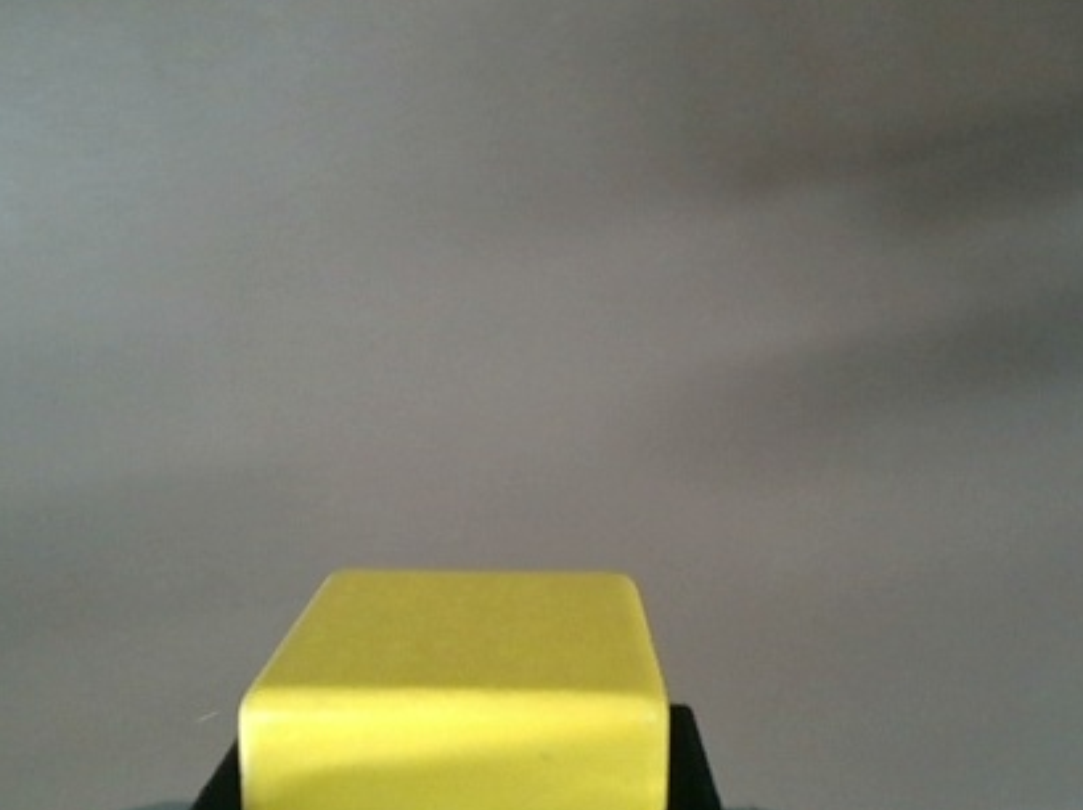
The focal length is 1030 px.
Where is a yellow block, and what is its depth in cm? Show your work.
Position in the image: (451, 734)
Opposite edges: (244, 795), (665, 795)
Size in the image = 665 - 244 = 421 px
Physical size ≈ 5.1 cm
Depth = focal length · physical size / size in the image = 1030 · 5.1 / 421 = 12.5 cm
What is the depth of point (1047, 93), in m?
0.398
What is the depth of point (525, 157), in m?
0.403
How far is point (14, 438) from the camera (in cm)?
43.0
